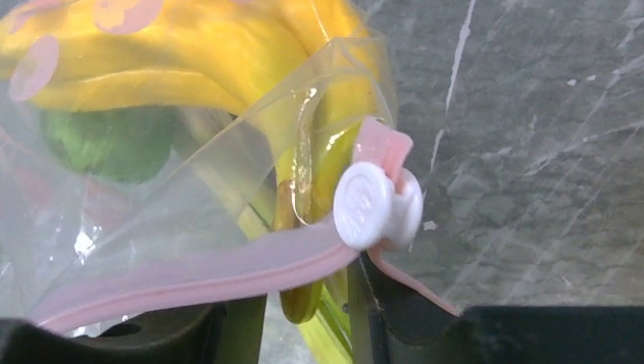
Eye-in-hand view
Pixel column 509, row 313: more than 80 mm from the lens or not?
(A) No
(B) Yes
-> A
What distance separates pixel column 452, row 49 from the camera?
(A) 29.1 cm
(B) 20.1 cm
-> A
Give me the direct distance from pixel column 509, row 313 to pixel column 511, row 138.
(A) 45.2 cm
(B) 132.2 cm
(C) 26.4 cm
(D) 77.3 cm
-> C
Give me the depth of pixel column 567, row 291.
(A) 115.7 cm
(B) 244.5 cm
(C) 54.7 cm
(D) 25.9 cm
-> D
